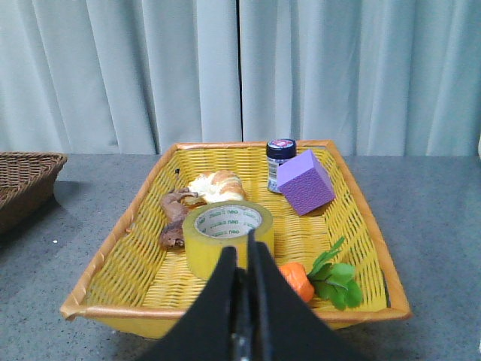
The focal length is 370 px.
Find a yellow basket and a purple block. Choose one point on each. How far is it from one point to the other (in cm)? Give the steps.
Yellow basket: pixel (113, 249), depth ≈ 39.7 cm
Purple block: pixel (306, 183), depth ≈ 51.1 cm
Gap across the image ≈ 23.6 cm
Depth gap = 51.1 − 39.7 = 11.4 cm
Straight-line distance = √(gap across the image² + depth gap²) = √(23.6² + 11.4²) = 26.2 cm
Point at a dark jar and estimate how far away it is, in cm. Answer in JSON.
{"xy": [277, 162], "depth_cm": 57.8}
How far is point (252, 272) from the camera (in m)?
0.094
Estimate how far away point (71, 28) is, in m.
0.732
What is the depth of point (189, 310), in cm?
7.8
